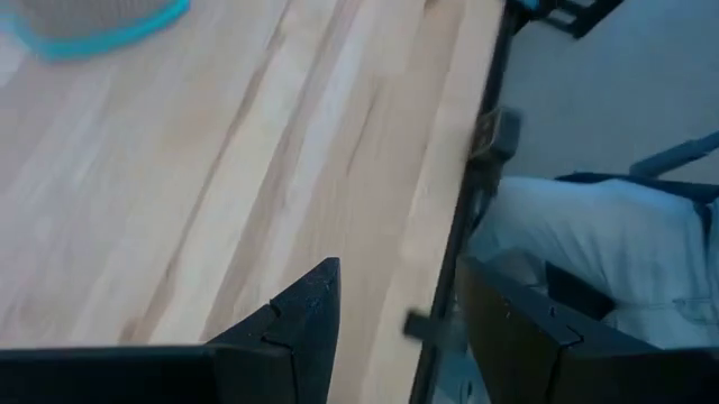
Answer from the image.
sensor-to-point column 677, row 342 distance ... 23.0 inches
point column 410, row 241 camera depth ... 13.8 inches
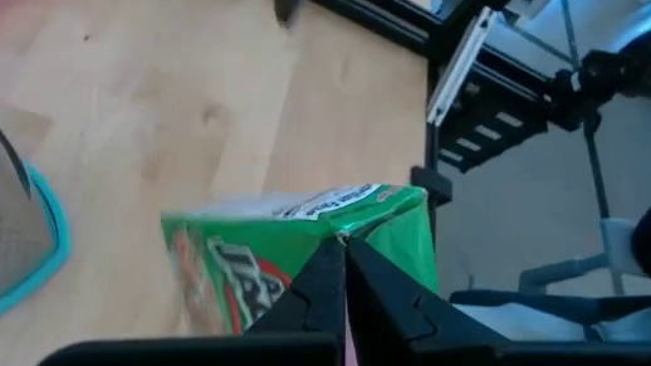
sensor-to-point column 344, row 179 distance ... 17.3 inches
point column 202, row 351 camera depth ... 1.4 inches
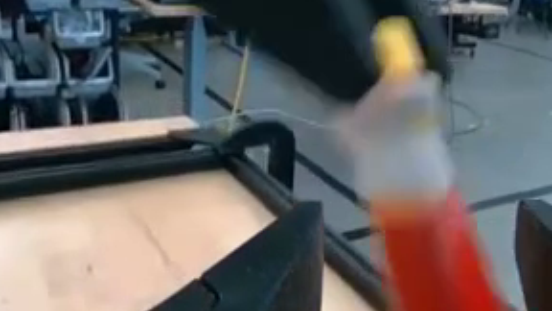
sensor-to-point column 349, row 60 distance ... 3.9 inches
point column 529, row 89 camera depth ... 170.1 inches
